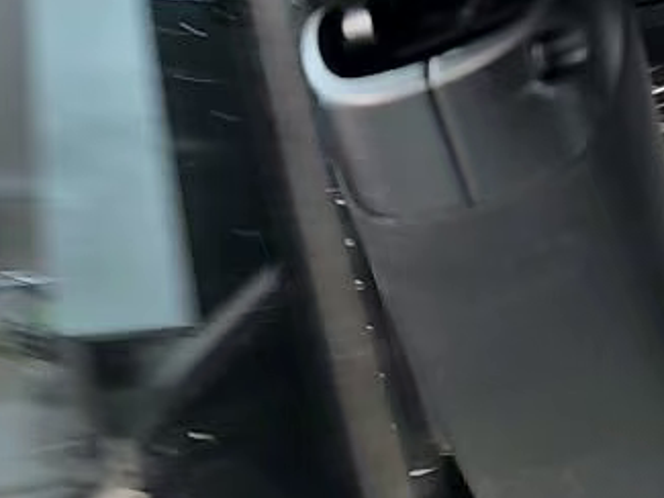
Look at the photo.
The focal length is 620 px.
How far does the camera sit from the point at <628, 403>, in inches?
It's about 2.2 in away.

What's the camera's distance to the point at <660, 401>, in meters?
0.056 m or so.

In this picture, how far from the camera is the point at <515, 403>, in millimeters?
60 mm.

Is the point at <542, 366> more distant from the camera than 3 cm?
yes

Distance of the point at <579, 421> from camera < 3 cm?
no

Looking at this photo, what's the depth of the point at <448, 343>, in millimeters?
It's 59 mm away.

